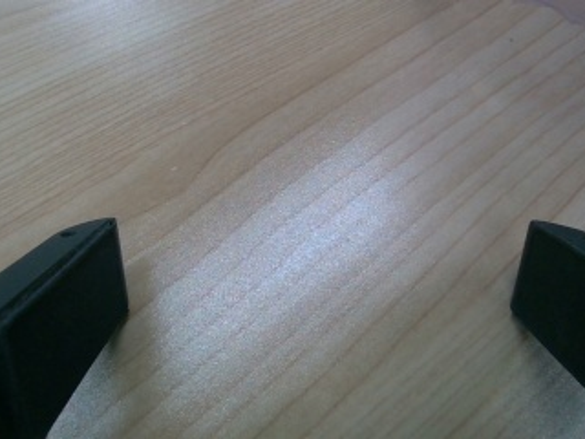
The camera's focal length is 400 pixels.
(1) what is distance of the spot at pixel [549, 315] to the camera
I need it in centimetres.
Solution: 8.2 cm.
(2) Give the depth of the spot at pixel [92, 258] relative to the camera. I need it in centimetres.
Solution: 7.5 cm.
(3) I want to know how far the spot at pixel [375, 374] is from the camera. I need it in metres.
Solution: 0.098 m.
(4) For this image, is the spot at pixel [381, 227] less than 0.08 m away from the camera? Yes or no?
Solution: No.
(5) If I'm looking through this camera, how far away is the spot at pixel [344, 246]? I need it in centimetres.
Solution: 11.2 cm.
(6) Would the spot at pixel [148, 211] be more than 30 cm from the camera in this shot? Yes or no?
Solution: No.
